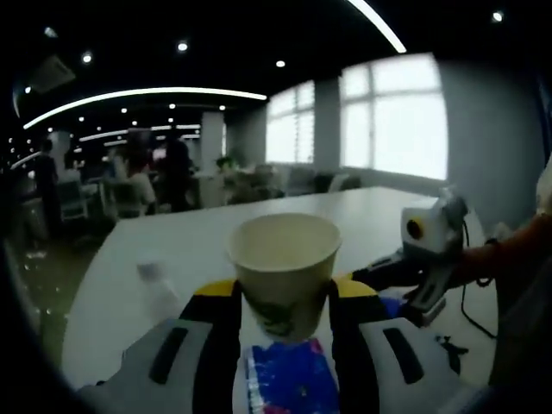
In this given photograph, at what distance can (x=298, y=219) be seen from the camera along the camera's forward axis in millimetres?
122

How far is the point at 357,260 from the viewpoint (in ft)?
1.456

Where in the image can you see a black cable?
[450, 346]

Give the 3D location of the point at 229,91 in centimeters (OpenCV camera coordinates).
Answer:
(-116.1, -240.5, 334.1)

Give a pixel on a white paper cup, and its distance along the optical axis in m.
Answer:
(283, 272), 0.076 m

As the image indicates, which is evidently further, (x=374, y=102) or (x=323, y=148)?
(x=323, y=148)

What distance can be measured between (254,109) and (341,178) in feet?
14.649

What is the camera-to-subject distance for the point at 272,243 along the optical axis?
11.4 cm

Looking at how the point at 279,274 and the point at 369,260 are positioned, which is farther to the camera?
the point at 369,260

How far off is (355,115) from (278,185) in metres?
1.673

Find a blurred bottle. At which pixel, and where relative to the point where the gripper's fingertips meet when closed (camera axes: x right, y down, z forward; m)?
(160, 289), offset (-0.108, 0.028, 0.000)

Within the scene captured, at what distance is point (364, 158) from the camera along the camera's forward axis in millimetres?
2495

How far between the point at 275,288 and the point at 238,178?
3.213 m

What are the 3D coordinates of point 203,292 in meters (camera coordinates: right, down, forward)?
(-0.046, 0.052, 0.090)

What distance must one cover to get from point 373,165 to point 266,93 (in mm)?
3366

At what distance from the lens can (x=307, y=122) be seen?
3330 mm

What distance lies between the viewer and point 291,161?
3.871m

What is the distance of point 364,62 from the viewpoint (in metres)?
2.047

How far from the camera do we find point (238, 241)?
10.6 cm

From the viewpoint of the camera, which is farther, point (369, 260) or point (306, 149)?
point (306, 149)
